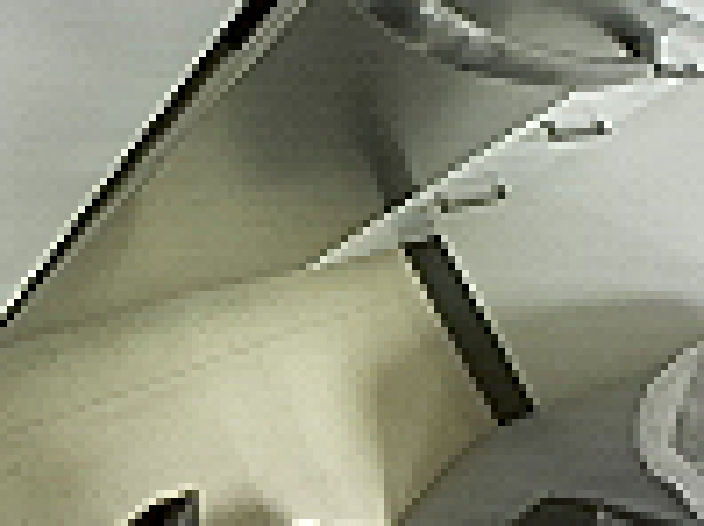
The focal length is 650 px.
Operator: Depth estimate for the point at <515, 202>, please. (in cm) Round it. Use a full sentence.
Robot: From the lens, the point at <515, 202> is about 150 cm away.
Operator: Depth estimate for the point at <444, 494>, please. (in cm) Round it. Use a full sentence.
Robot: The range from the camera to the point at <444, 494> is 127 cm.
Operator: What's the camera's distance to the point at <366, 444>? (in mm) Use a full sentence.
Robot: The estimated depth of the point at <366, 444> from the camera is 1304 mm.
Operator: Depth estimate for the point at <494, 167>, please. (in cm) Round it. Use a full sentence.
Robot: The estimated depth of the point at <494, 167> from the camera is 117 cm.
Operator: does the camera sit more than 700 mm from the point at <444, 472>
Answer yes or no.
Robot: yes
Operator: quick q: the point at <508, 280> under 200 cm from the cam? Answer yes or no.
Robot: yes
